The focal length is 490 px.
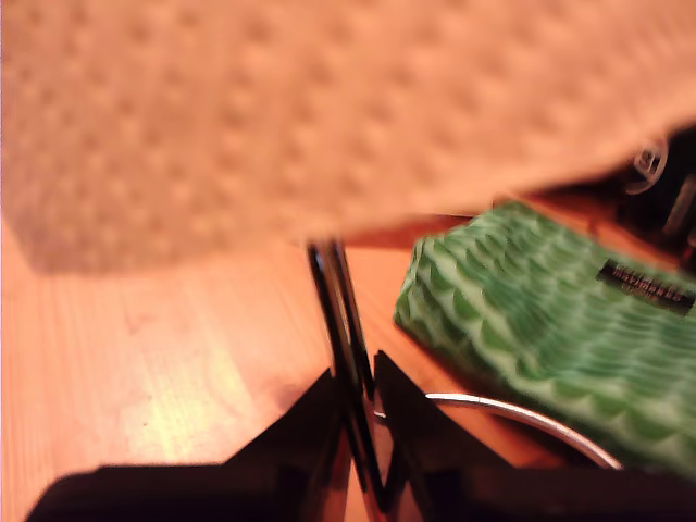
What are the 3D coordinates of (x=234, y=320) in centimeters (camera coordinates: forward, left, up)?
(31.1, 7.6, -3.6)

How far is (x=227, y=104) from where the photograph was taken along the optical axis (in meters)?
0.057

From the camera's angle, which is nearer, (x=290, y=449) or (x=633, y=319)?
(x=290, y=449)

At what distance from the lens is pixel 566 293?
0.296 metres

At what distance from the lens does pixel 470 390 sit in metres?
0.262

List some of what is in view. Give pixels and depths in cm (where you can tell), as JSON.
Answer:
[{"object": "paper towel roll", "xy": [305, 121], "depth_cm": 5.7}, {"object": "metallic stand", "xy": [339, 314]}, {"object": "green pouch", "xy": [543, 337], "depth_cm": 25.3}]

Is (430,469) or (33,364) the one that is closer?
(430,469)

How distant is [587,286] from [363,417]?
0.242m

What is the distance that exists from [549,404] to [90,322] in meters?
0.270

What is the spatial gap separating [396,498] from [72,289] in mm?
319

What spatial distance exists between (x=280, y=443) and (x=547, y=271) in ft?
0.867

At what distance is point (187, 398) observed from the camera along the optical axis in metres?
0.263

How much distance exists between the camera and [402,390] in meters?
0.106

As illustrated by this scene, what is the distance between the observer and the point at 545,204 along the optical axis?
41.0 centimetres

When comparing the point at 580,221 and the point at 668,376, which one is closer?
the point at 668,376

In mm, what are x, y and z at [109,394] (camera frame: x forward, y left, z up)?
(267, 133, -70)

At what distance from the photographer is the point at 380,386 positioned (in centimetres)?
10.8

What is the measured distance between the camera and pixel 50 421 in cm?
25.4
